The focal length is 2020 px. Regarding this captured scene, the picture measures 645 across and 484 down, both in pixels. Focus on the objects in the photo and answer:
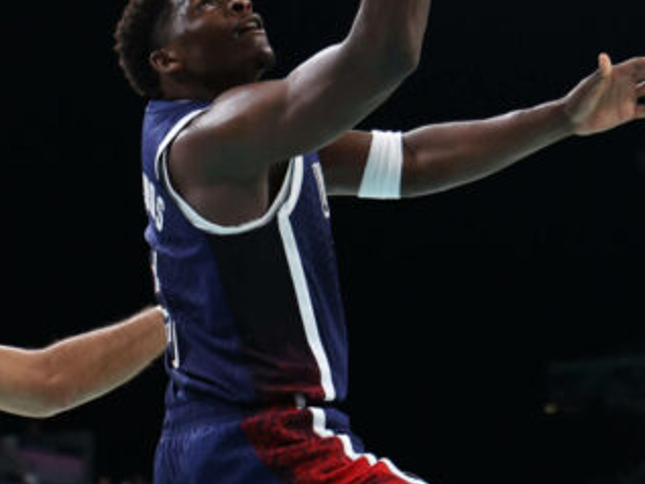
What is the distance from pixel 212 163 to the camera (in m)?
4.25

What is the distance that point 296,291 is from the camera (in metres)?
4.32

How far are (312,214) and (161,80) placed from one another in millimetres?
509

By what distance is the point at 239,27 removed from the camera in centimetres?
452

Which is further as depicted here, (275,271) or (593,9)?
(593,9)

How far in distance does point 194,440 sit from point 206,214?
491mm

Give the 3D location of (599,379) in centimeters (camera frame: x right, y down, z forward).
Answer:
(454, 225, 3334)

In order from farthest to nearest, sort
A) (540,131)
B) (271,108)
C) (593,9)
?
(593,9) → (540,131) → (271,108)

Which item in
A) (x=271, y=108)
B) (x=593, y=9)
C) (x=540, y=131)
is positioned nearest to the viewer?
(x=271, y=108)

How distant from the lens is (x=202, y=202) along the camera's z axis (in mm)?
4307

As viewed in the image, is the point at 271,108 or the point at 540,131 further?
the point at 540,131

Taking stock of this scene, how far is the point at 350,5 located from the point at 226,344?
63.7 feet

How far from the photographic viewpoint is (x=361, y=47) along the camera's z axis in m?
3.94

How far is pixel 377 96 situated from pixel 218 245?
0.55 m

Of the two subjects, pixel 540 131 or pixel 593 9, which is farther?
pixel 593 9

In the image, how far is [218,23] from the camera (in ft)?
14.8

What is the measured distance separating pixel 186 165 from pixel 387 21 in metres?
0.64

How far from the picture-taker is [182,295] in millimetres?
4407

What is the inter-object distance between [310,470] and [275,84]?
0.82 meters

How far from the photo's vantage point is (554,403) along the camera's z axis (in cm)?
3327

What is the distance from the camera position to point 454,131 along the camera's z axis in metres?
5.07

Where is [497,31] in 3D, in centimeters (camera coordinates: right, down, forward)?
(235, -282, 2702)

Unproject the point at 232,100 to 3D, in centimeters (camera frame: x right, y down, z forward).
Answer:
(-19, -30, 421)
